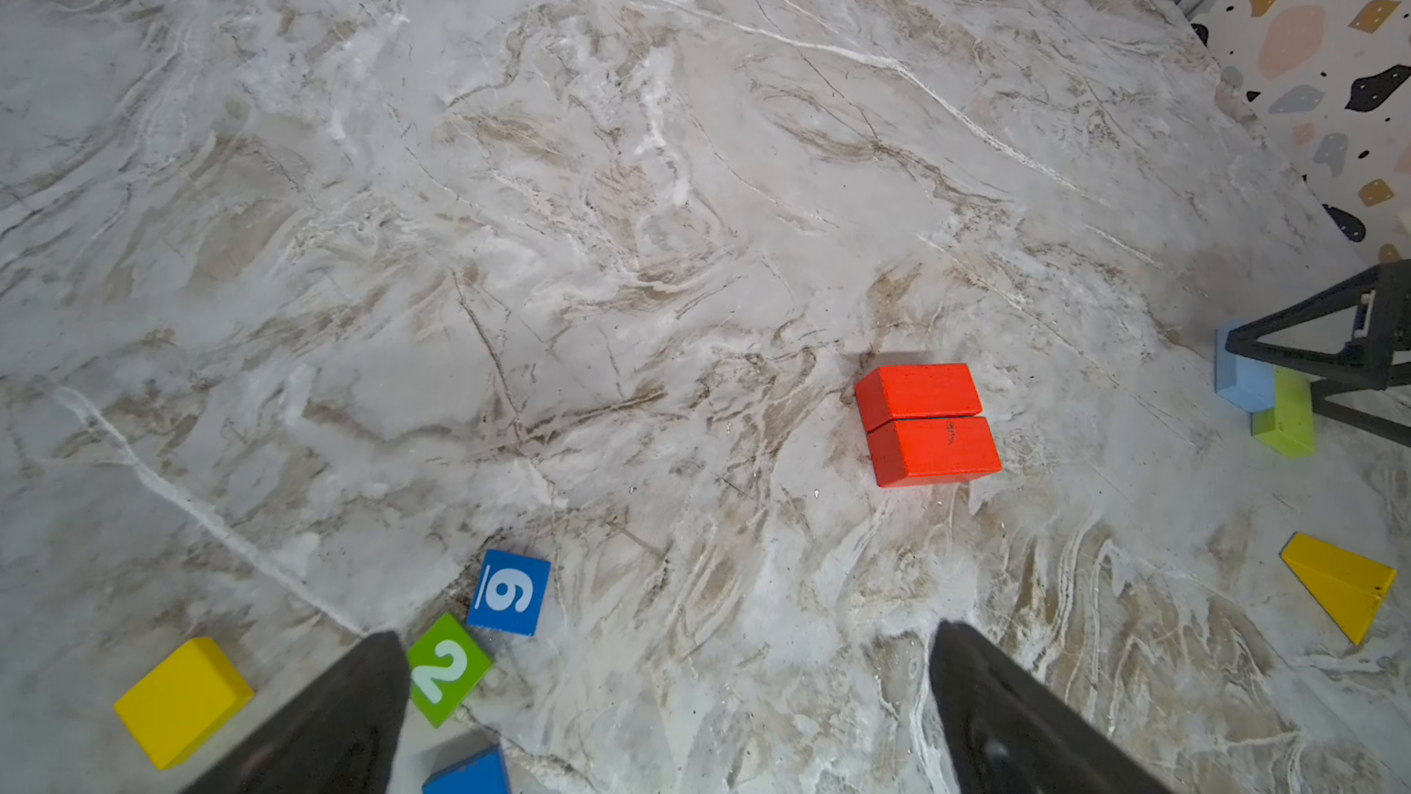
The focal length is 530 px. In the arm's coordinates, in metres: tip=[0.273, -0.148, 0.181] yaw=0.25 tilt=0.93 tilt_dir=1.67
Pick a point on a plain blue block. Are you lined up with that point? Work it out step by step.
Plain blue block: pixel (484, 781)
Where the gripper would land if lowered vertically: (594, 650)
Error right in the image ≈ -0.042 m
Error up in the image ≈ -0.043 m
Image right, in the arm's axes = (cos(yaw), sin(yaw)) = (cos(0.25), sin(0.25)) = (0.969, 0.247)
Image up, in the arm's axes = (-sin(yaw), cos(yaw)) = (-0.247, 0.969)
Move = error right · image right + error up · image up = -0.042 · (0.969, 0.247) + (-0.043) · (-0.247, 0.969) = (-0.030, -0.052) m
New position = tip + move = (0.273, -0.148) + (-0.030, -0.052) = (0.243, -0.200) m
Distance to move = √((-0.030)² + (-0.052)²) = 0.060 m
Lined up (within 0.02 m)? 0.060 ≥ 0.02, so no
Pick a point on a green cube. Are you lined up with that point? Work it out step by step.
Green cube: pixel (447, 663)
Where the gripper would land if lowered vertically: (594, 650)
Error right in the image ≈ -0.062 m
Error up in the image ≈ -0.004 m
Image right, in the arm's axes = (cos(yaw), sin(yaw)) = (cos(0.25), sin(0.25)) = (0.969, 0.247)
Image up, in the arm's axes = (-sin(yaw), cos(yaw)) = (-0.247, 0.969)
Move = error right · image right + error up · image up = -0.062 · (0.969, 0.247) + (-0.004) · (-0.247, 0.969) = (-0.059, -0.019) m
New position = tip + move = (0.273, -0.148) + (-0.059, -0.019) = (0.214, -0.167) m
Distance to move = √((-0.059)² + (-0.019)²) = 0.062 m
Lined up (within 0.02 m)? 0.062 ≥ 0.02, so no
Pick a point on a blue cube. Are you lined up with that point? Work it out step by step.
Blue cube: pixel (511, 590)
Where the gripper would land if lowered vertically: (594, 650)
Error right in the image ≈ -0.040 m
Error up in the image ≈ 0.023 m
Image right, in the arm's axes = (cos(yaw), sin(yaw)) = (cos(0.25), sin(0.25)) = (0.969, 0.247)
Image up, in the arm's axes = (-sin(yaw), cos(yaw)) = (-0.247, 0.969)
Move = error right · image right + error up · image up = -0.040 · (0.969, 0.247) + 0.023 · (-0.247, 0.969) = (-0.044, 0.012) m
New position = tip + move = (0.273, -0.148) + (-0.044, 0.012) = (0.229, -0.136) m
Distance to move = √((-0.044)² + 0.012²) = 0.046 m
Lined up (within 0.02 m)? 0.046 ≥ 0.02, so no
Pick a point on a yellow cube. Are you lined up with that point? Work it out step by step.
Yellow cube: pixel (194, 693)
Where the gripper would land if lowered vertically: (594, 650)
Error right in the image ≈ -0.154 m
Error up in the image ≈ -0.011 m
Image right, in the arm's axes = (cos(yaw), sin(yaw)) = (cos(0.25), sin(0.25)) = (0.969, 0.247)
Image up, in the arm's axes = (-sin(yaw), cos(yaw)) = (-0.247, 0.969)
Move = error right · image right + error up · image up = -0.154 · (0.969, 0.247) + (-0.011) · (-0.247, 0.969) = (-0.147, -0.049) m
New position = tip + move = (0.273, -0.148) + (-0.147, -0.049) = (0.126, -0.197) m
Distance to move = √((-0.147)² + (-0.049)²) = 0.155 m
Lined up (within 0.02 m)? 0.155 ≥ 0.02, so no
